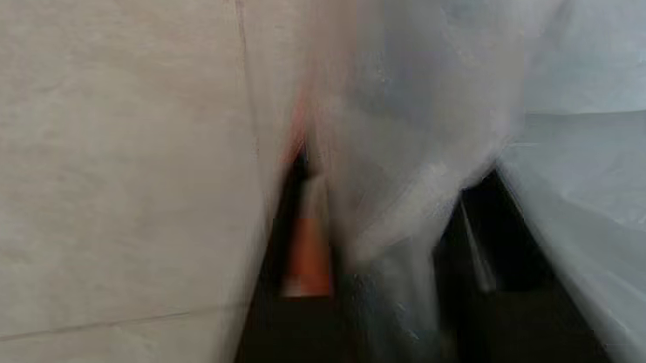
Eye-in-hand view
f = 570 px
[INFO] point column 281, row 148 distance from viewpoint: 357 millimeters
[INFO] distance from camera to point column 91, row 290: 359 millimeters
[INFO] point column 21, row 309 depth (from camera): 360 millimeters
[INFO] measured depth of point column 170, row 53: 344 millimeters
